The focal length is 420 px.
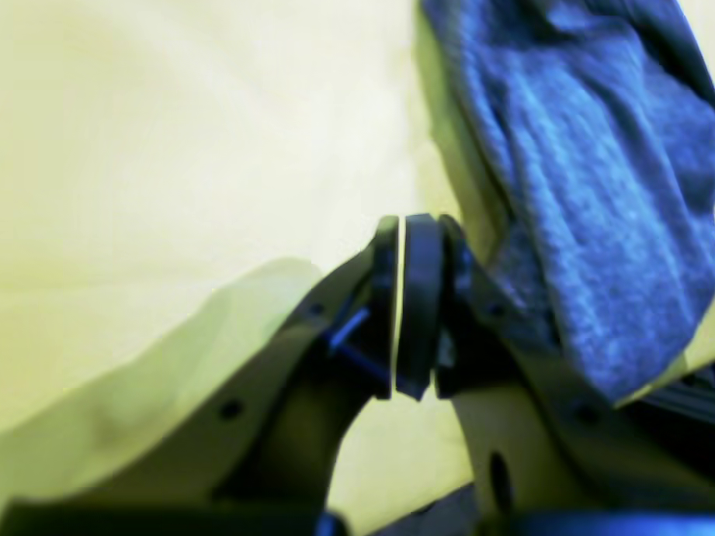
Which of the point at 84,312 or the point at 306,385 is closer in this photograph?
the point at 306,385

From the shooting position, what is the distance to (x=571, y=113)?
0.197 meters

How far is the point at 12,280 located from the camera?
12.2 cm

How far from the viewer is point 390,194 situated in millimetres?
173

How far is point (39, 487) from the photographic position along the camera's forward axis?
0.126 metres

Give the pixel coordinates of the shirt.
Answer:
(597, 224)

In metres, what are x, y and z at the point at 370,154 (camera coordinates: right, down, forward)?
(0.006, -0.045, 0.169)

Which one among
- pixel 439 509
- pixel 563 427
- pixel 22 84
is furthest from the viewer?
pixel 439 509

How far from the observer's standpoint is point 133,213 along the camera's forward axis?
13.4 cm

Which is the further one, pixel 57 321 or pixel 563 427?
pixel 57 321

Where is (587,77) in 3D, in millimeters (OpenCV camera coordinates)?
(118, -98, 203)

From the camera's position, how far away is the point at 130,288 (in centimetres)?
13.4

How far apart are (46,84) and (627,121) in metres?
0.243

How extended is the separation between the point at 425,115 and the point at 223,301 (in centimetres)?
11.1

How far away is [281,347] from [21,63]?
107 mm

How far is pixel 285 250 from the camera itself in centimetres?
15.5

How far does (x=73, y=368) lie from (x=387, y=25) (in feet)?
0.524

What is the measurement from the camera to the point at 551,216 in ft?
0.615
